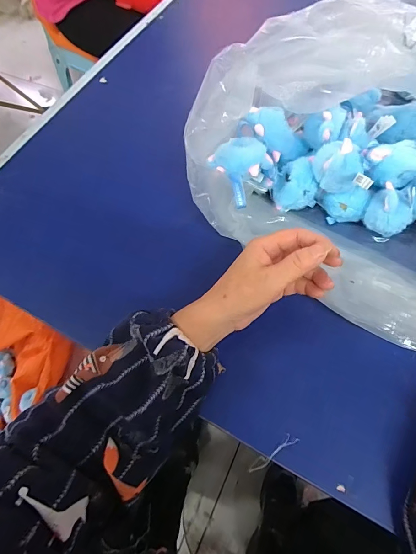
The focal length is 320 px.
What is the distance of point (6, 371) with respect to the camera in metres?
0.843

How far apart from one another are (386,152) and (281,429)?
0.309 metres

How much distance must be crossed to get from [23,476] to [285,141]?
0.405 meters

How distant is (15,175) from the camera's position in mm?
485

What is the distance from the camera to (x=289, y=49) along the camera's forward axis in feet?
0.991

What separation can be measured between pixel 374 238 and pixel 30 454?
412mm

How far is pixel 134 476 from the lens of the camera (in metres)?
0.289

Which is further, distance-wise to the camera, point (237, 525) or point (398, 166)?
point (237, 525)

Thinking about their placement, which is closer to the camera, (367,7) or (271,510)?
(367,7)

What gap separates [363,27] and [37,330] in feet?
2.784

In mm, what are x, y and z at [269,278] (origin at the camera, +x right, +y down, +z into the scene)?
(52, 1, 267)

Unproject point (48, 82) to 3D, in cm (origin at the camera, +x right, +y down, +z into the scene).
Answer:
(-82.1, -100.8, 166.9)

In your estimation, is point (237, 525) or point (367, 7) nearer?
point (367, 7)

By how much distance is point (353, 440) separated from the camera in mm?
309

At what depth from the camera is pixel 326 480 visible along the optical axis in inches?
11.67

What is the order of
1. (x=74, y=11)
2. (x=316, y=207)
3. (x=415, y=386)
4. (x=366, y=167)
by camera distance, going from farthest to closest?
(x=74, y=11), (x=316, y=207), (x=366, y=167), (x=415, y=386)

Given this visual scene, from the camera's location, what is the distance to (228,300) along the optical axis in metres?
0.281

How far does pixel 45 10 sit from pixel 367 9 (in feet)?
3.865

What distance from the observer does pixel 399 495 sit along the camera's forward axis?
287mm

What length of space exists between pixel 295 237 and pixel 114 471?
0.836ft

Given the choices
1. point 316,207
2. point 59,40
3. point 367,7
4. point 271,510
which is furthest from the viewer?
point 59,40

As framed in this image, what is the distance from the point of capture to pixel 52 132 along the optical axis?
509mm

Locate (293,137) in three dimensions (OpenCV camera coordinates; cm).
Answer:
(10.3, -16.7, 37.9)
